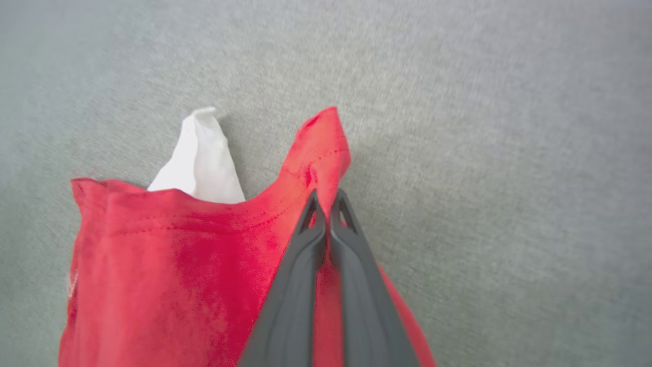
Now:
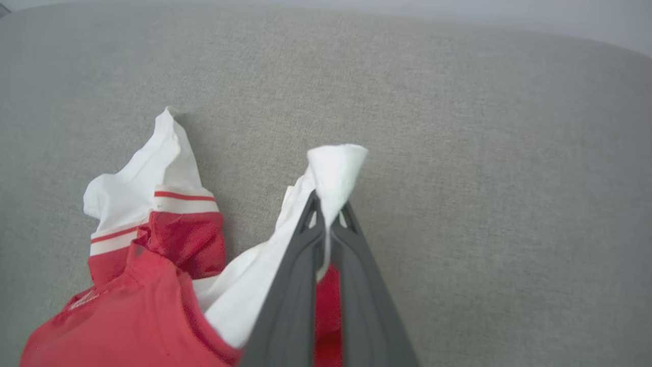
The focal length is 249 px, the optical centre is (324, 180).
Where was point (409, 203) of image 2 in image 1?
[578, 333]
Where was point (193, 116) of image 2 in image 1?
[252, 120]
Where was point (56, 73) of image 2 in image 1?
[91, 31]
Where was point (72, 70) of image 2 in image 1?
[109, 29]
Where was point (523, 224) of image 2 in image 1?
out of view
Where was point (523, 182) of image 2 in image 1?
out of view
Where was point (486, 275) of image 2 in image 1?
out of view
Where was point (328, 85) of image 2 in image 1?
[461, 100]
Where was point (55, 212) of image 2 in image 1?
[78, 223]
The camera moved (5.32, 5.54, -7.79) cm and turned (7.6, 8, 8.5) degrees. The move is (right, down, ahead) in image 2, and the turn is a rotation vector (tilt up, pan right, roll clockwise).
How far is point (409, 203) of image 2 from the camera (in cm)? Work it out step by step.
Match in image 1: (578, 333)
Lens distortion: too large to triangulate
Depth by eye ≈ 20.1 cm
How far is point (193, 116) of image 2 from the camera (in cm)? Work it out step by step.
Match in image 1: (252, 120)
Lens distortion: small
With the camera's turn undone = (252, 120) rotated by (-7.6, -8, -8.5) degrees = (208, 166)
Shift in y = 166 - 116 = 50 px
Pixels from centre = 166 - 180 = -14 px
Depth = (focal length · move down - pixels from centre · move ahead) / shift = (249 · 5.54 - (-14) · (-7.79)) / 50 = (1379.46 - 109.06) / 50 = 1270.4 / 50 = 25.4 cm
